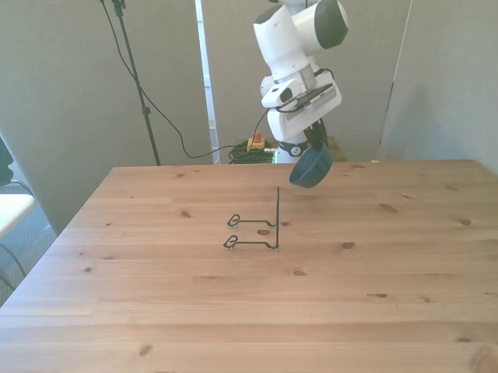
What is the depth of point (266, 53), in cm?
63.0
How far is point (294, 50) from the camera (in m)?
0.62
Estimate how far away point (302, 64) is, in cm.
63.2
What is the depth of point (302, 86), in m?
0.64
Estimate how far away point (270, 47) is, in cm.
61.6
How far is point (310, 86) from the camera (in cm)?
65.0
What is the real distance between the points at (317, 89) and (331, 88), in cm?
4.2
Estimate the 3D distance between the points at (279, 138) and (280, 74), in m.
0.13
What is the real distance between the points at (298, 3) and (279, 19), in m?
0.27
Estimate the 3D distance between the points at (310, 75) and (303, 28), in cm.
10.5
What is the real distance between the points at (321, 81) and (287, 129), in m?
0.14
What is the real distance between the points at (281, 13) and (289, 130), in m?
0.23
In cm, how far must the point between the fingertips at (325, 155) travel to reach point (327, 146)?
2.7
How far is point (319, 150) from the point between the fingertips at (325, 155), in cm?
2.8
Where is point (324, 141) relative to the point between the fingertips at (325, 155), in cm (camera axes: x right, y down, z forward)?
-1.0, -3.3, -2.4
